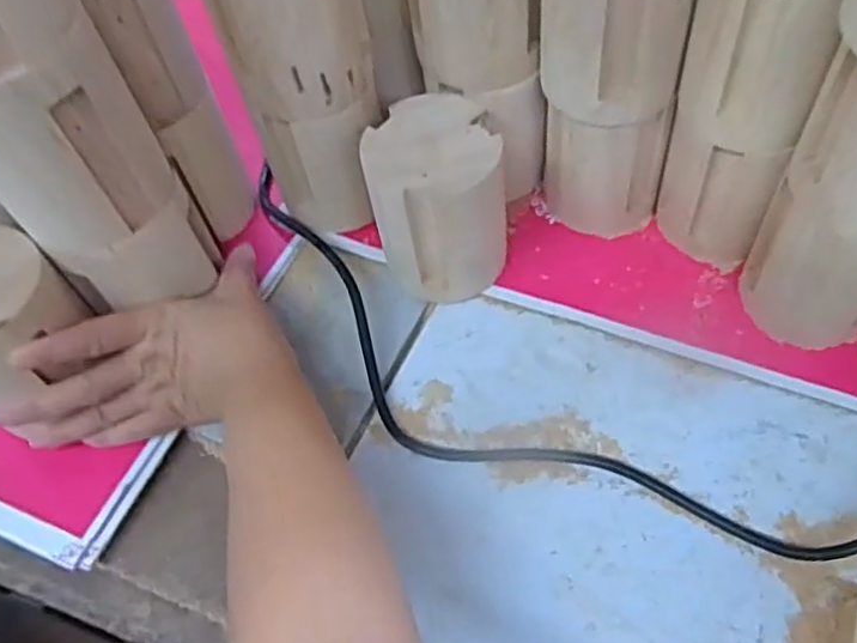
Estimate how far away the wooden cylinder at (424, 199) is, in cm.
45.3
